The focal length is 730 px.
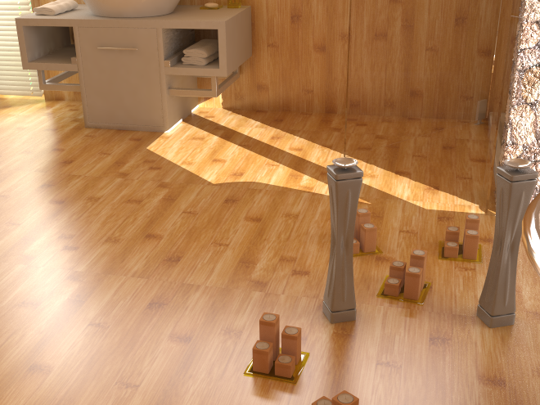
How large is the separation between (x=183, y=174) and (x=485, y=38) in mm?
1644

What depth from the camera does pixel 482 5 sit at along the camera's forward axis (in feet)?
11.7

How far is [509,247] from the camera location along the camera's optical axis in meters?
2.00

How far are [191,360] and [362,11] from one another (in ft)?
5.92

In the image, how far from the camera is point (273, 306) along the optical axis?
2181mm

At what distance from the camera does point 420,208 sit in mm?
2851

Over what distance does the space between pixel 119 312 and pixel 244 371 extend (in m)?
0.49

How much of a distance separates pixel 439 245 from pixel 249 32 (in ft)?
6.24

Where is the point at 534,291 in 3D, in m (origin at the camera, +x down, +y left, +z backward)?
(0.27, -0.81, -2.26)

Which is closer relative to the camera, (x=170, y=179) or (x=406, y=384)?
(x=406, y=384)

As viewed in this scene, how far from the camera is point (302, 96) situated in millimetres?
4072

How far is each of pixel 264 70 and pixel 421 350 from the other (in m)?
2.42

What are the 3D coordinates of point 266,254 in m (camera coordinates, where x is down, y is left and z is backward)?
(0.18, 0.01, -2.50)

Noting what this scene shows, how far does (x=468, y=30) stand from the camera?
11.7 ft

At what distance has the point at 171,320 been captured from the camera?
2.11 m

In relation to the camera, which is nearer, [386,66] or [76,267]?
[76,267]

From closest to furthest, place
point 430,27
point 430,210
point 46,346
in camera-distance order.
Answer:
point 46,346
point 430,210
point 430,27

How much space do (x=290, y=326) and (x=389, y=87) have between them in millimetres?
1742

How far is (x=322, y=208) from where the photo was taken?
2.86 meters

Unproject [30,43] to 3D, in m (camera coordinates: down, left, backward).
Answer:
(-0.84, 1.27, -3.83)

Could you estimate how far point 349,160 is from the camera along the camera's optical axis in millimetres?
1970

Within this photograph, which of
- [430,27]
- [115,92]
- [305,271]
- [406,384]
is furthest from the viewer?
[115,92]

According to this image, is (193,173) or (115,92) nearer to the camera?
(193,173)
